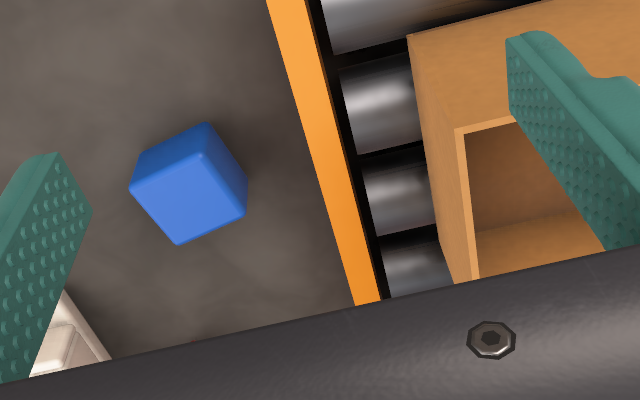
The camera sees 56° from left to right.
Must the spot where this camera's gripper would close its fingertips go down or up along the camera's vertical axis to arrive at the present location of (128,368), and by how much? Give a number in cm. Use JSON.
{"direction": "down", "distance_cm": 3.6}

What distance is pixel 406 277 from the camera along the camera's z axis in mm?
376

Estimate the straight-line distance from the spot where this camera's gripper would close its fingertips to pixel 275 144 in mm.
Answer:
218

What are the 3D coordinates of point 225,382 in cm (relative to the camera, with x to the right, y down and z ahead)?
(-1.0, 1.9, 6.3)

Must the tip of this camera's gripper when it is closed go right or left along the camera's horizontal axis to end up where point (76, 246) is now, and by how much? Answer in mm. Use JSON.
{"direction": "left", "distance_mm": 50}

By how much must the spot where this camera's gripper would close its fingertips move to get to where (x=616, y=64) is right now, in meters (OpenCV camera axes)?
(0.115, -0.031, 0.066)

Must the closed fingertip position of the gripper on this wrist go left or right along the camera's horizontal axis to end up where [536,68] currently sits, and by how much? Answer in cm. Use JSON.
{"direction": "right", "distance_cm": 5.4}

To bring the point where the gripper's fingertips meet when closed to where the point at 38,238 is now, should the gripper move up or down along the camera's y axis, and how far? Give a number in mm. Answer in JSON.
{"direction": "down", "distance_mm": 26}

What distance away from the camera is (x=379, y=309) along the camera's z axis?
0.217 ft

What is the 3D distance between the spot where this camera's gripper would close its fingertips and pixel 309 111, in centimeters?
14.6

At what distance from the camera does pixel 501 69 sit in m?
0.23

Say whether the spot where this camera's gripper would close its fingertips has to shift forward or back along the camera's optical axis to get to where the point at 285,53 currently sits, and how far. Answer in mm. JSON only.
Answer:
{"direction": "forward", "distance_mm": 125}

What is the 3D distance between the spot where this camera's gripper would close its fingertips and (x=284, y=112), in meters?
0.21

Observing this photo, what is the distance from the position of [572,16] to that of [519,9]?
0.03 meters

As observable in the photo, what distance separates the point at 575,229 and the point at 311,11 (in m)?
0.19

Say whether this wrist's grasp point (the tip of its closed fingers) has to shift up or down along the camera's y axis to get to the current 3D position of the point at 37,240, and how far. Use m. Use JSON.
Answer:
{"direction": "down", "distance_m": 0.026}

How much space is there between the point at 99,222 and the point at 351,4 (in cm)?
22.3

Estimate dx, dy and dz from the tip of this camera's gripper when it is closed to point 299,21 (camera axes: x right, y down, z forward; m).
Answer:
(0.000, -0.062, 0.117)

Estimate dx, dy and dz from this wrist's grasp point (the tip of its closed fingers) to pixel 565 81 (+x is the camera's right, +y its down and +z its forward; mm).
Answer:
(57, -6, -33)

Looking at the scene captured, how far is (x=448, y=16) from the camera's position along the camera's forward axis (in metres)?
0.28
